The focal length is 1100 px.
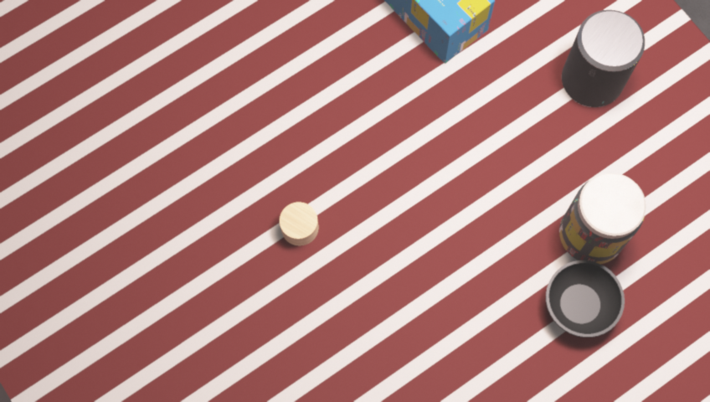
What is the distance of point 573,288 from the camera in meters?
1.227

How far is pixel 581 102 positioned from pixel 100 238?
577mm

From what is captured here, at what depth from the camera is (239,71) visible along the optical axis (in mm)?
1315

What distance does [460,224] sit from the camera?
1.255 m

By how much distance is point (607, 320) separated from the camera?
47.44 inches

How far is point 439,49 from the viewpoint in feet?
4.265

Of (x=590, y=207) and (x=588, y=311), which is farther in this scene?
(x=588, y=311)

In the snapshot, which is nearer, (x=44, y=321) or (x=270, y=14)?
(x=44, y=321)

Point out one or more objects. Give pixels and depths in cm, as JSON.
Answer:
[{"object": "cylinder", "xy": [299, 224], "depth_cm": 122.6}, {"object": "bowl", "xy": [584, 298], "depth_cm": 122.3}]

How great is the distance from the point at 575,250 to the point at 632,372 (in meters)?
0.145

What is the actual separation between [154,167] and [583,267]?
50.0 cm

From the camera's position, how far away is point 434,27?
4.152 feet

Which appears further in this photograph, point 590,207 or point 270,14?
point 270,14

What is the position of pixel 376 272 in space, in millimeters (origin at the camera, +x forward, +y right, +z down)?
(1238, 24, 80)

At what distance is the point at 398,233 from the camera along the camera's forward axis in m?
1.252

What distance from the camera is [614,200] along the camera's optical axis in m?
1.142

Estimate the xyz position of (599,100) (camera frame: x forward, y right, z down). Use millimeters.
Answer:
(1272, 281, -116)

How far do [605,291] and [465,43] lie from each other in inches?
13.13
